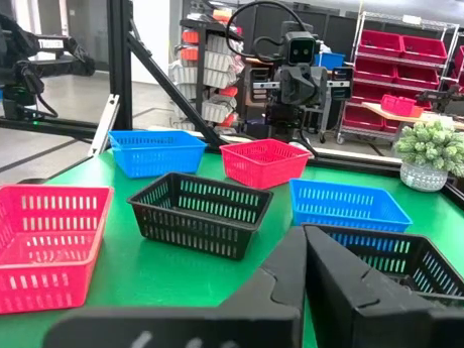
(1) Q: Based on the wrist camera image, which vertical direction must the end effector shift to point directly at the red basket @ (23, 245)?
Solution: down
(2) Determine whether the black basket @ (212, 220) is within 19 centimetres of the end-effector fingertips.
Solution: no
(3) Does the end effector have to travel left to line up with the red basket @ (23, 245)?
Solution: yes
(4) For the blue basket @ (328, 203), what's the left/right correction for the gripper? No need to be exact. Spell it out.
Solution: eight centimetres to the right
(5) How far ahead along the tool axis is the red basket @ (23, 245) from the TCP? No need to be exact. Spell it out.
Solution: twenty centimetres
